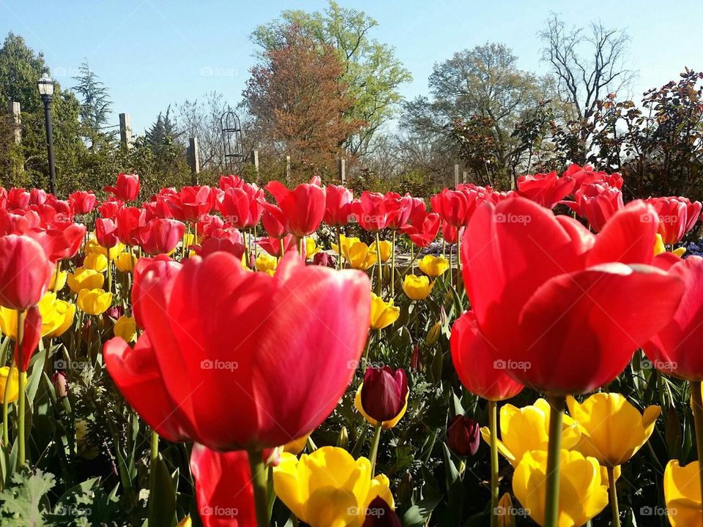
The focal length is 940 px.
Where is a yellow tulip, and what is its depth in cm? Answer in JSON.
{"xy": [529, 430], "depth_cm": 73.3}
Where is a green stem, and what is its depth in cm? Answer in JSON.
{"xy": [21, 419], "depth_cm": 92.6}
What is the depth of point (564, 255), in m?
0.54
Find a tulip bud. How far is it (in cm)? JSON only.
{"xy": [384, 392], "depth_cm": 83.4}
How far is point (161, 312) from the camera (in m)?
0.52
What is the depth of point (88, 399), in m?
1.16
